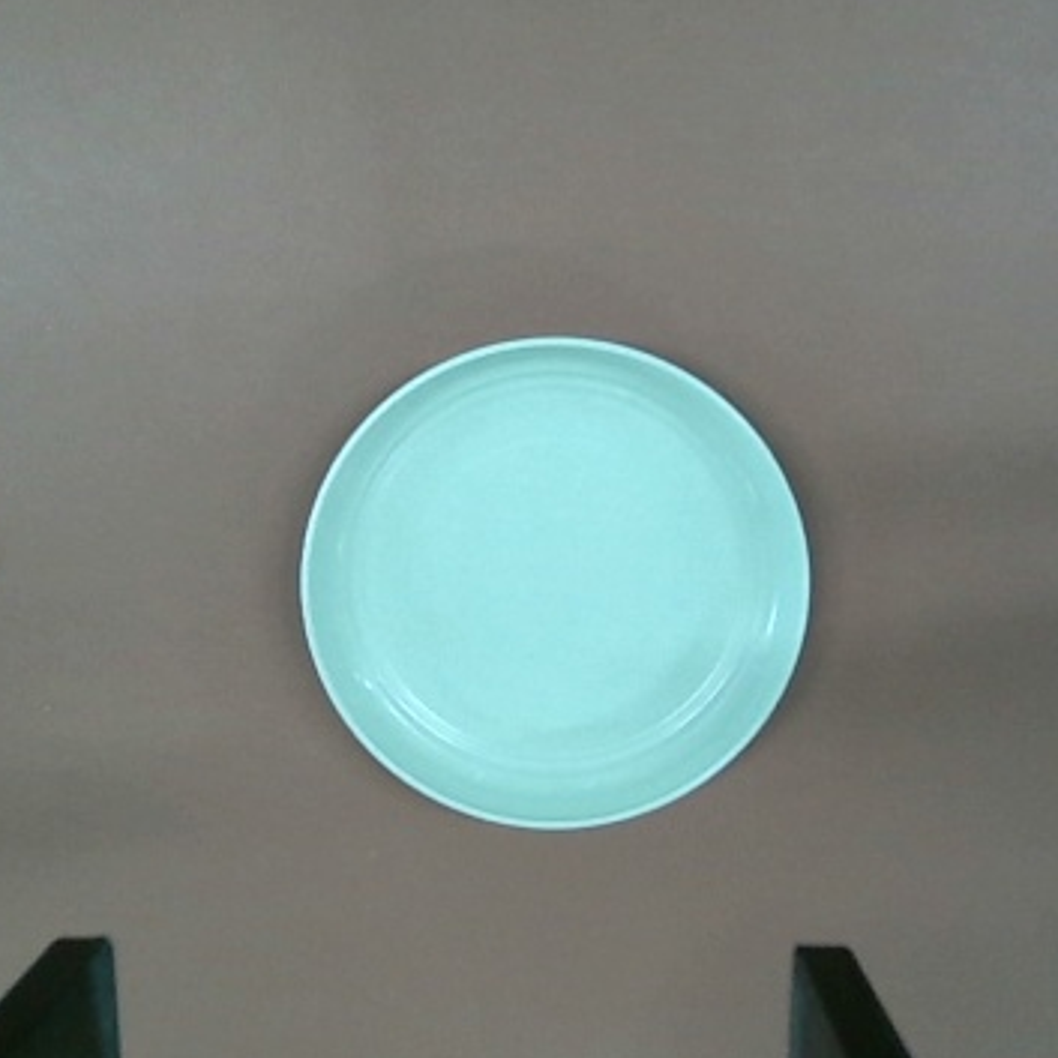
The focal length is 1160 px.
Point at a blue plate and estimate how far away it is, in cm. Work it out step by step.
Position in the image: (555, 552)
Edges: (304, 584), (807, 584)
Span in the image = 807 - 304 = 503 px
True span ~ 19.8 cm
Distance from the camera = focal length * true span / span in the image = 1160 * 19.8 / 503 = 45.7 cm
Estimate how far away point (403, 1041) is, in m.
0.529
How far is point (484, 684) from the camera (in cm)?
48.5
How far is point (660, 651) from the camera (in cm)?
48.1
